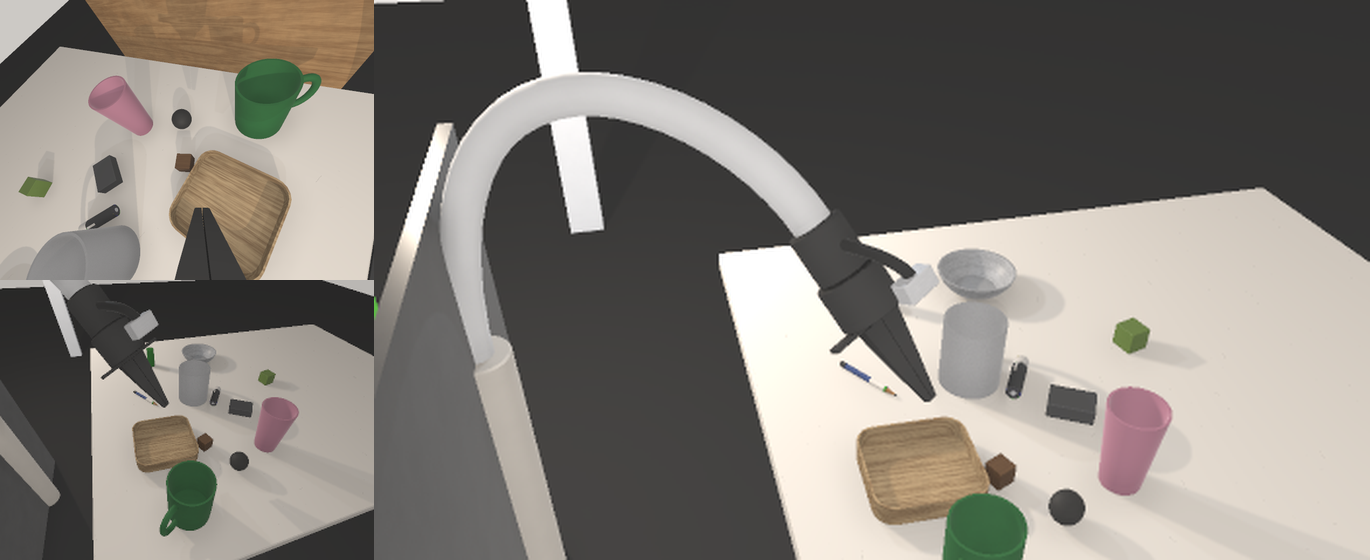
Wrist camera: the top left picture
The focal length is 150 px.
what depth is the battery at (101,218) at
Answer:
Roughly 25.9 cm.
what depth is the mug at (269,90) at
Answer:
Roughly 25.2 cm.
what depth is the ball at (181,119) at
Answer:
Roughly 28.0 cm.
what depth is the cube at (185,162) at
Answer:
Roughly 25.3 cm.
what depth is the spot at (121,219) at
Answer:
Roughly 27.0 cm.
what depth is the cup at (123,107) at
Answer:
Roughly 24.7 cm.
